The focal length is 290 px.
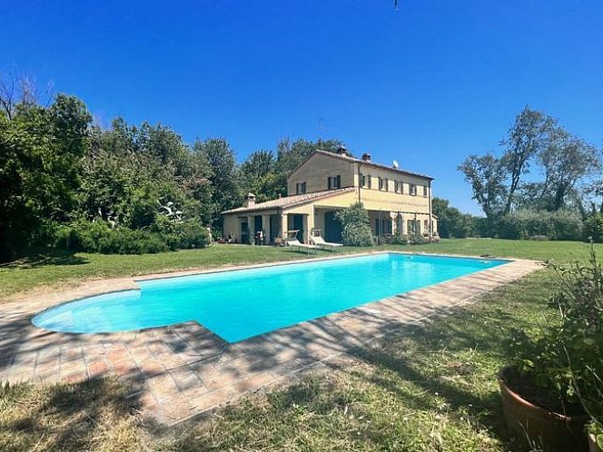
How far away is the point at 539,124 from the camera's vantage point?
34.5m

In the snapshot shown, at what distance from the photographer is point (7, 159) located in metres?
10.3

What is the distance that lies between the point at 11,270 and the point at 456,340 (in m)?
13.2

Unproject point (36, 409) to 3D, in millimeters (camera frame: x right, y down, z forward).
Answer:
(-2217, 1541, 2478)

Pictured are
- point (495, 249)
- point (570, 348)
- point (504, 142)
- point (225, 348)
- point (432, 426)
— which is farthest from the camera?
point (504, 142)

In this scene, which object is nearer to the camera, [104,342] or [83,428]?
[83,428]

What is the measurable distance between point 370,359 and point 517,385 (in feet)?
4.93

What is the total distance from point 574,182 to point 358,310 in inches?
1696

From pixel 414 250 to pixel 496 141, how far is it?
2843cm

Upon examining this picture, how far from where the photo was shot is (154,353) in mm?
3630

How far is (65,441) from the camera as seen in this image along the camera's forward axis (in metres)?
2.10

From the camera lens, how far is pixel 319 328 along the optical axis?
14.8 ft

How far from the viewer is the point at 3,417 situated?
238cm

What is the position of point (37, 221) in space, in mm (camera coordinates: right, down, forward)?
(-10072, -154, 11300)

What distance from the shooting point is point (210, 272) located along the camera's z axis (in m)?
10.6

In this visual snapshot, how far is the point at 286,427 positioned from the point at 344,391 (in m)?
0.70

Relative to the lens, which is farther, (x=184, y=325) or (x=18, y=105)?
(x=18, y=105)

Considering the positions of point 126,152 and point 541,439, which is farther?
point 126,152

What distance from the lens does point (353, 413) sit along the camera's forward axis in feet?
7.92

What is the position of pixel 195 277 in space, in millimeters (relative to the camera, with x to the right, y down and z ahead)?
(-3621, 1759, 10081)

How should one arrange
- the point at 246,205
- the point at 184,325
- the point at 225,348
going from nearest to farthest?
the point at 225,348 → the point at 184,325 → the point at 246,205

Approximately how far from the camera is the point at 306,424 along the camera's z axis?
229cm

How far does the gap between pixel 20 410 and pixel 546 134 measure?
152 feet
